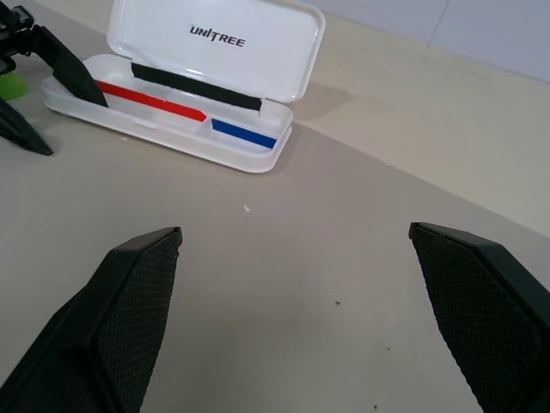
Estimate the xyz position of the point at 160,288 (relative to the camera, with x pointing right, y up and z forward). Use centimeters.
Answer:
(-2.7, -2.0, 8.3)

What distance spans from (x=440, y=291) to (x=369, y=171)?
0.618ft

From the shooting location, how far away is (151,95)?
0.292m

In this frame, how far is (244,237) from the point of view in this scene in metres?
0.201

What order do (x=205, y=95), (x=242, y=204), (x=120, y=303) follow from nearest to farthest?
(x=120, y=303), (x=242, y=204), (x=205, y=95)

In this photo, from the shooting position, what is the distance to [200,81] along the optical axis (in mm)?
277

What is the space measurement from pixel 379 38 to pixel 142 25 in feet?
1.257

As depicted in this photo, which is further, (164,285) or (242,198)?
(242,198)

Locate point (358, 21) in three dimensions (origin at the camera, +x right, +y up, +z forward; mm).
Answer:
(150, 315, 573)

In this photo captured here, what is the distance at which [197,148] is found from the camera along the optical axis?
0.793 ft

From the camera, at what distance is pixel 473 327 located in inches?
2.84

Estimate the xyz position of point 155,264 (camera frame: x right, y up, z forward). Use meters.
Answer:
(-0.028, -0.014, 0.080)

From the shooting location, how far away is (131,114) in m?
0.245

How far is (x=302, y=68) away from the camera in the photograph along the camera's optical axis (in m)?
0.256

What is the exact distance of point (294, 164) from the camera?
0.257 meters

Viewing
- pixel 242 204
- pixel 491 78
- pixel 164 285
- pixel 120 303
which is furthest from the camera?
pixel 491 78

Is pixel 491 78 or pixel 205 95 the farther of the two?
pixel 491 78

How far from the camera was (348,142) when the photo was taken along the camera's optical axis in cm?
29.0

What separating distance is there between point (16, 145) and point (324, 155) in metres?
0.223

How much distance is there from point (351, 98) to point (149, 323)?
327 mm

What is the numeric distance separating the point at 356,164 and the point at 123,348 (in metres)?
0.233

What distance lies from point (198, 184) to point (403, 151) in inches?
6.92

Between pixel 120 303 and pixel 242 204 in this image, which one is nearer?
pixel 120 303
